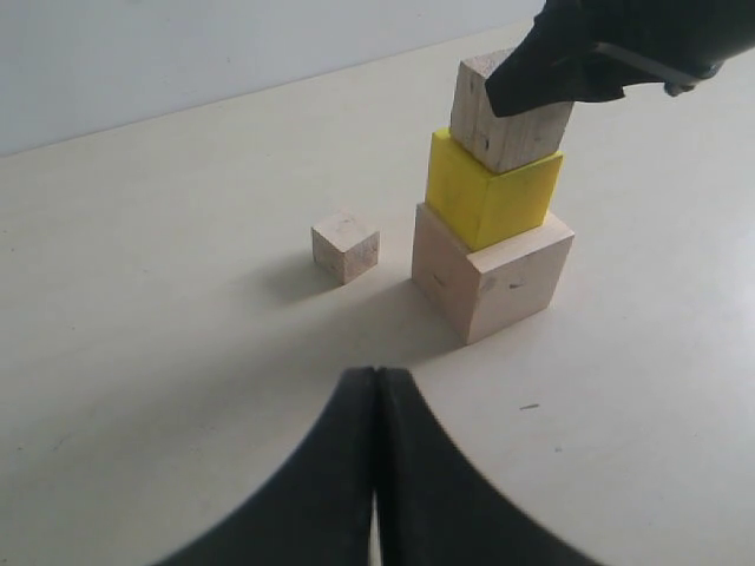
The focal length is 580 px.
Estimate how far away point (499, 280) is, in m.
0.390
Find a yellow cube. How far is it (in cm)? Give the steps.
Position in the image: (488, 206)
Endpoints: (429, 183), (548, 208)
Apparent size = sqrt((548 - 429)**2 + (208 - 183)**2) = 122 px
Physical size ~ 8.2 cm
Depth = focal length * physical size / apparent size = 580 * 8.2 / 122 = 39.0 cm
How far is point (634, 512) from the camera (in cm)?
34.8
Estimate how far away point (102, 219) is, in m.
0.527
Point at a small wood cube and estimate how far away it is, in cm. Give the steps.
Position in the image: (345, 244)
Endpoints: (328, 218), (362, 272)
Apparent size = sqrt((362 - 328)**2 + (272 - 218)**2) = 64 px
Physical size ~ 5.2 cm
Depth = focal length * physical size / apparent size = 580 * 5.2 / 64 = 47.1 cm
